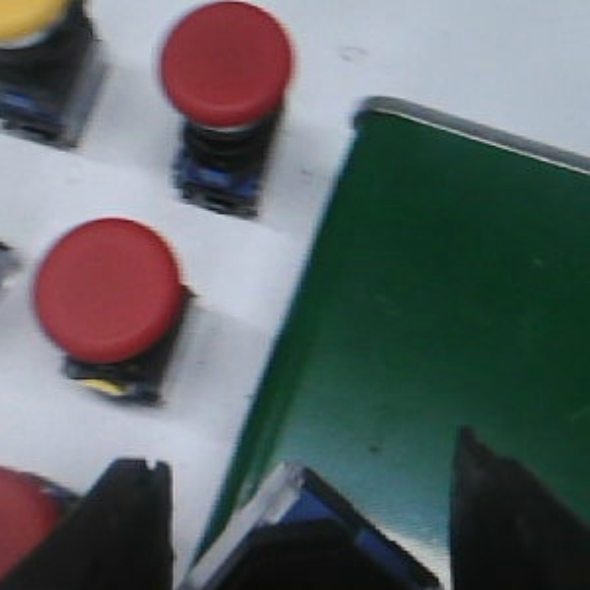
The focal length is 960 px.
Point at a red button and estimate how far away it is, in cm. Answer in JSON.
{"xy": [225, 65], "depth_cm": 26.4}
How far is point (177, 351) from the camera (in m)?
0.296
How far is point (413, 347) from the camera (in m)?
0.250
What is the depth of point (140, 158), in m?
0.335
